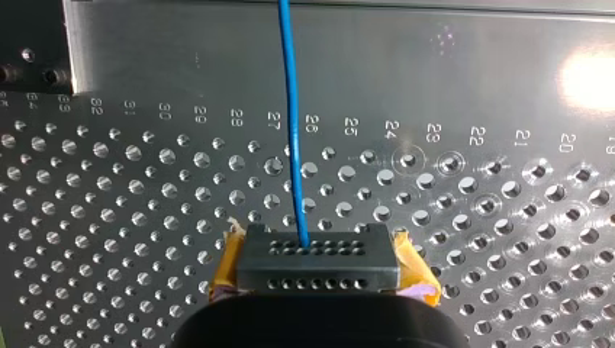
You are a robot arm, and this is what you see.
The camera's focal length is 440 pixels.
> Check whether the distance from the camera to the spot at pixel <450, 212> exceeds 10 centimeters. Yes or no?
Yes.
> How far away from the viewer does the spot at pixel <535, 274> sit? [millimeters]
226 millimeters.
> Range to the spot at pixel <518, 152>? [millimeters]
208 millimeters.
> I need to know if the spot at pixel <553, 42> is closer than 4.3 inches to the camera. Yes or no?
No.
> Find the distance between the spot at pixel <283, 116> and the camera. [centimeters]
22.3 centimeters.
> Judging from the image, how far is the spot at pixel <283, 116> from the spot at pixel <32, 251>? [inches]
7.5 inches.
